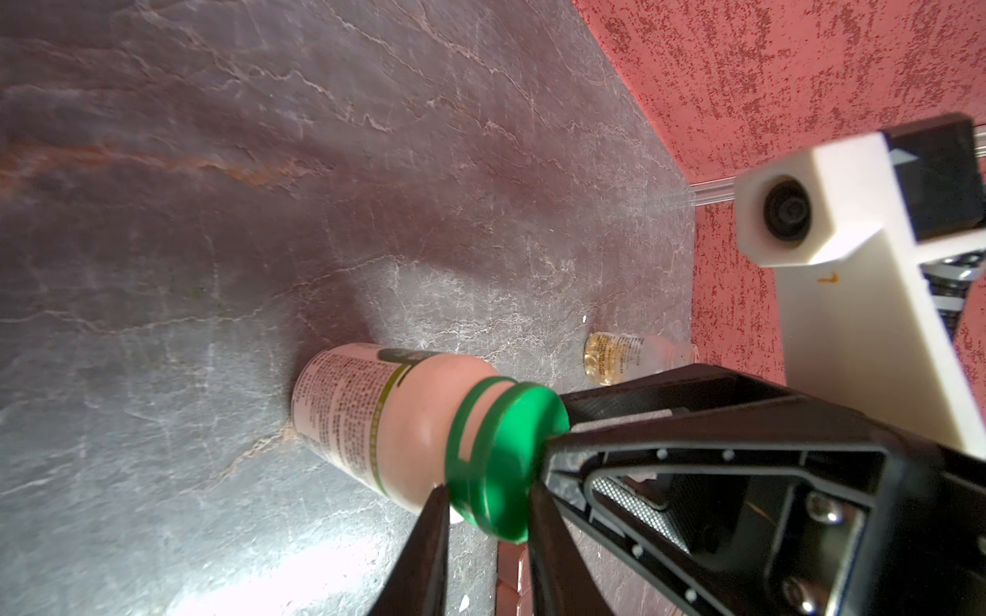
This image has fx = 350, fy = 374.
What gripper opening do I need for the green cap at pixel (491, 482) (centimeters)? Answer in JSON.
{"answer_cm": 2.6}
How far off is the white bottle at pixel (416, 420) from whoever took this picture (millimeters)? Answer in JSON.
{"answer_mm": 106}
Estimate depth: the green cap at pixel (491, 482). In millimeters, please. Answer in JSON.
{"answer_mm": 88}
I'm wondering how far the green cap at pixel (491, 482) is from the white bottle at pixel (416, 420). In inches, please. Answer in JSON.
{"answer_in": 1.2}
